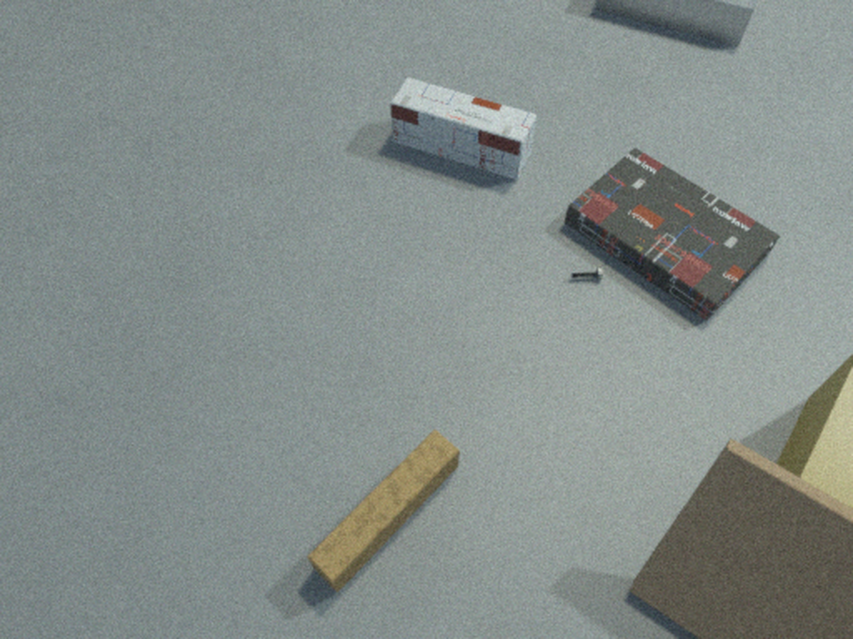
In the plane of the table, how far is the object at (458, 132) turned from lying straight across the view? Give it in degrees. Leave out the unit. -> 24
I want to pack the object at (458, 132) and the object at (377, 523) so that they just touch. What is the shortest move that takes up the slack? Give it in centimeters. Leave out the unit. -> 18.7
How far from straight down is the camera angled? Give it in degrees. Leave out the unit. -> 32
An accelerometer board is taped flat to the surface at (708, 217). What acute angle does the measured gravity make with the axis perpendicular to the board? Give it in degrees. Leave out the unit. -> 0
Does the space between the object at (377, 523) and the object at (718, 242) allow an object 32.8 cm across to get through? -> No
